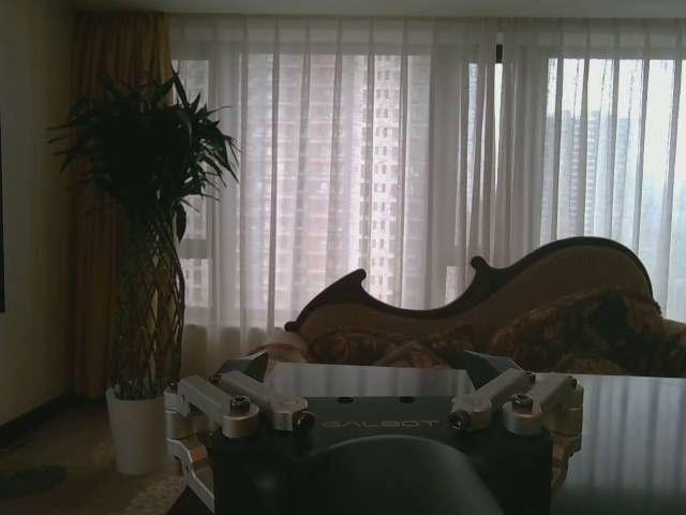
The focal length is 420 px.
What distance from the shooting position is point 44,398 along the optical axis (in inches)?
90.10

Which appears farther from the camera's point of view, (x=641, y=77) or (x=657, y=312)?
(x=641, y=77)

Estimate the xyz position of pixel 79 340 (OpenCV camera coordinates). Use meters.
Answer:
(-1.515, 0.447, 2.405)

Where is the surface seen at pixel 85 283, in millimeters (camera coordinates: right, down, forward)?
(-1472, 119, 2388)

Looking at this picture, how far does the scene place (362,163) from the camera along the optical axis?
2504mm

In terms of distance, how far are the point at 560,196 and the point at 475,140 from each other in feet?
2.000

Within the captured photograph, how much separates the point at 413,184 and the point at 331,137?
555 millimetres

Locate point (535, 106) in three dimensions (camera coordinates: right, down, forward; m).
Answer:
(1.137, -0.926, 2.485)

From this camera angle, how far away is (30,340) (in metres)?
2.185

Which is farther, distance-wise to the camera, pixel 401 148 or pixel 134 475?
pixel 401 148

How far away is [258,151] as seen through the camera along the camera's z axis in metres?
2.517

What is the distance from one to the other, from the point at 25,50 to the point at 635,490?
278.7 cm

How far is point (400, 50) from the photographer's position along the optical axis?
246.8 centimetres

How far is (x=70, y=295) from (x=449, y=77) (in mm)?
2556

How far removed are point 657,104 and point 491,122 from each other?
97.4 centimetres

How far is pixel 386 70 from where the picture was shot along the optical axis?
2476mm

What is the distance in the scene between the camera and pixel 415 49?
8.088 ft

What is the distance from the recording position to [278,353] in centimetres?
154.7

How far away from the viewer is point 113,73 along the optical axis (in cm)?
231.1

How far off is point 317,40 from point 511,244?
5.471 feet

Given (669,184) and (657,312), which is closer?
(657,312)
